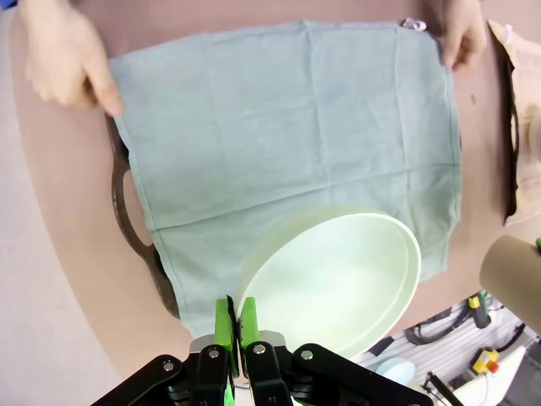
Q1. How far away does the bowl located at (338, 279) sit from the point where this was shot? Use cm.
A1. Depth: 16.6 centimeters.

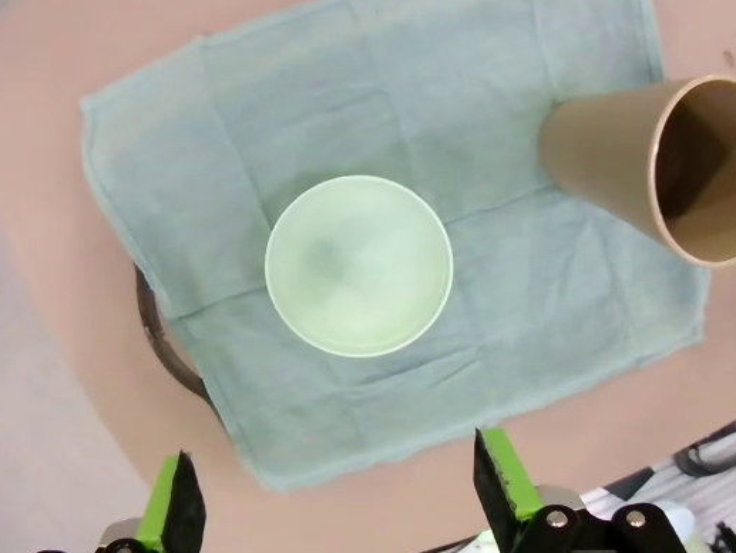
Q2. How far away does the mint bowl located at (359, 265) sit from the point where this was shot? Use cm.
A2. Depth: 35.7 centimeters.

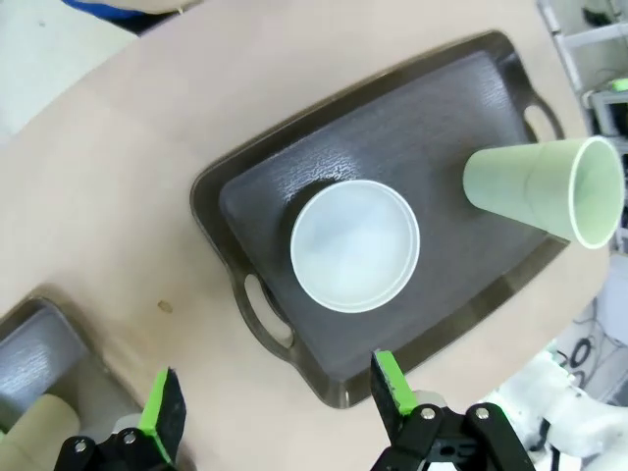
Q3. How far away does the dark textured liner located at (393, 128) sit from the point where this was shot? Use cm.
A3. Depth: 33.3 centimeters.

